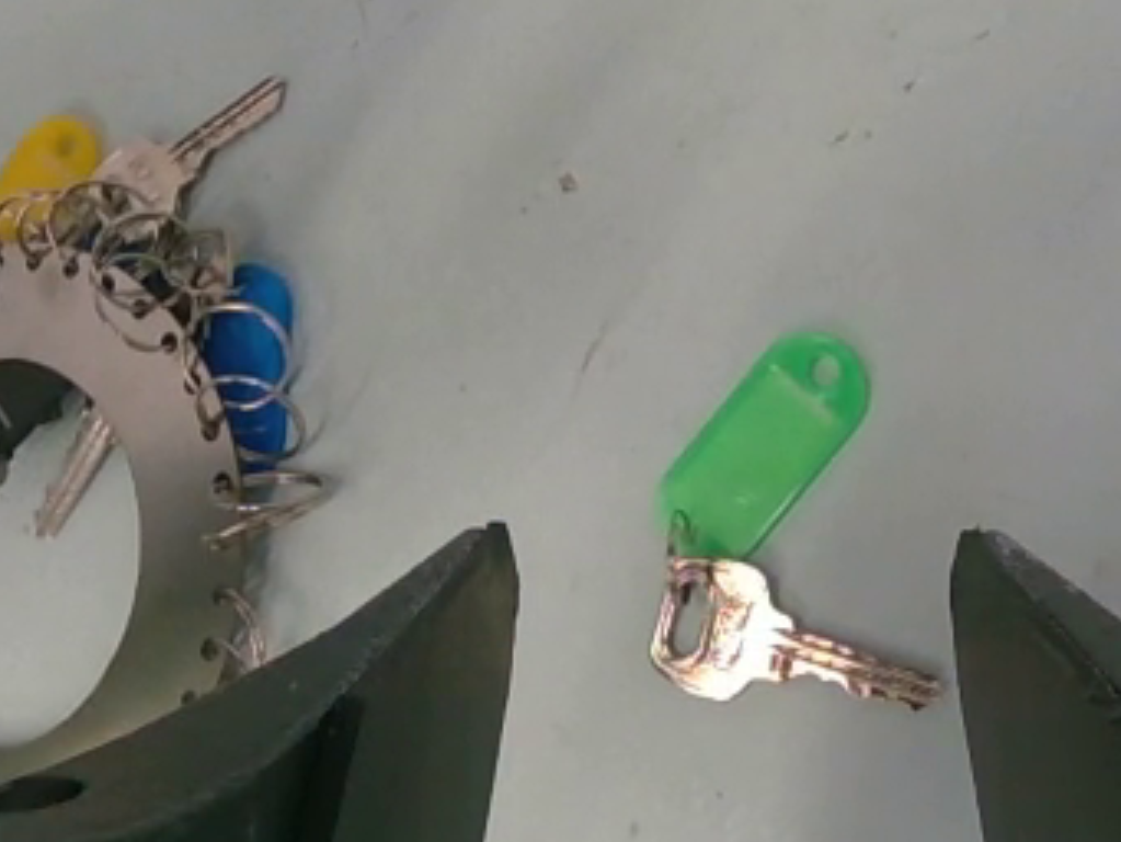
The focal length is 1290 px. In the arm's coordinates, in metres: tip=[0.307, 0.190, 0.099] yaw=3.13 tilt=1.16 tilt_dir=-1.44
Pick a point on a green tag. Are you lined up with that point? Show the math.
Green tag: pixel (803, 396)
Going straight down, the gripper lands at: (881, 617)
Error right in the picture ≈ -0.012 m
Error up in the picture ≈ 0.040 m
Picture right, in the arm's axes = (cos(yaw), sin(yaw)) = (cos(3.13), sin(3.13)) = (-1.000, 0.012)
Picture up, in the arm's axes = (-sin(yaw), cos(yaw)) = (-0.012, -1.000)
Move = error right × picture right + error up × picture up = -0.012 × (-1.000, 0.012) + 0.040 × (-0.012, -1.000) = (0.012, -0.040) m
Goal = tip + move = (0.307, 0.190) + (0.012, -0.040) = (0.319, 0.150) m
Distance to move = √(0.012² + (-0.040)²) = 0.042 m
Lined up (within 0.02 m)? 0.042 ≥ 0.02, so no
